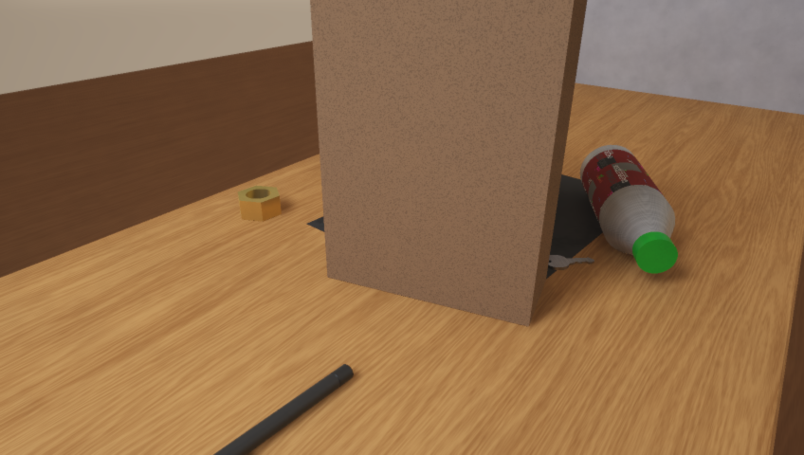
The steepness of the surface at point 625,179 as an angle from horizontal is 18 degrees.
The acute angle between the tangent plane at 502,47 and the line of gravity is 0 degrees.
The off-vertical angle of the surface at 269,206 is 0 degrees.
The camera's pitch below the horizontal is 27 degrees.
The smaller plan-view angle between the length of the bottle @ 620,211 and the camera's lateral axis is 83 degrees.
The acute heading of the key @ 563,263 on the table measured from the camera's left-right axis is 14 degrees.
